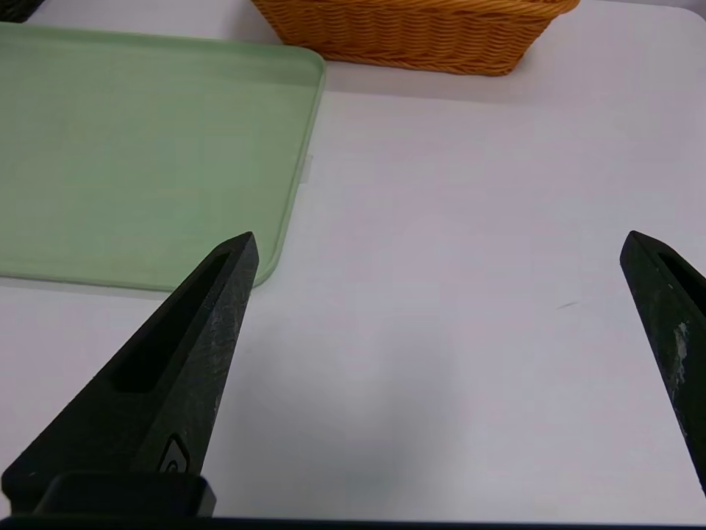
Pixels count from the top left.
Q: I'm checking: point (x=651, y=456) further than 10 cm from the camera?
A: yep
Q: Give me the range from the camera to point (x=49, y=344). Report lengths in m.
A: I'd say 0.312 m.
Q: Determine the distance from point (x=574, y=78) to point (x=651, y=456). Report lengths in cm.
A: Approximately 34.9 cm.
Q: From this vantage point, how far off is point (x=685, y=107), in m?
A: Its depth is about 0.420 m.
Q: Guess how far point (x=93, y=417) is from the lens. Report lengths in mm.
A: Maybe 71 mm.
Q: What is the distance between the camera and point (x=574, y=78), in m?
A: Looks like 0.444 m.
